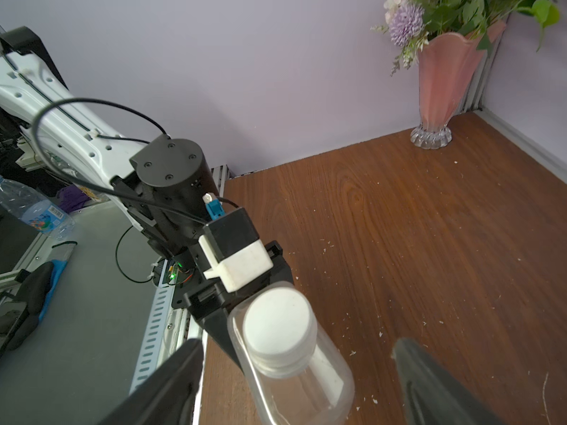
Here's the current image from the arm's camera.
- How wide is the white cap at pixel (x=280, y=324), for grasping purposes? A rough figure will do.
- approx. 4 cm
